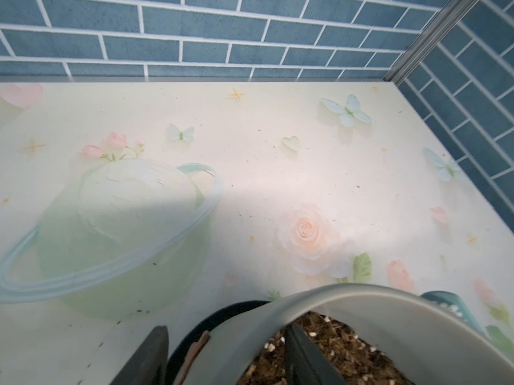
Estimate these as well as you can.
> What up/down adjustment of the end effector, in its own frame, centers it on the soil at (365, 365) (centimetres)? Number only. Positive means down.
9
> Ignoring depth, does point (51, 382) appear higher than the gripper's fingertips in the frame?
no
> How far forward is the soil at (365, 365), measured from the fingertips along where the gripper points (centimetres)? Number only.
3
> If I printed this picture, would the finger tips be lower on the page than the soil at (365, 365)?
no
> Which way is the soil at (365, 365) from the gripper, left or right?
right
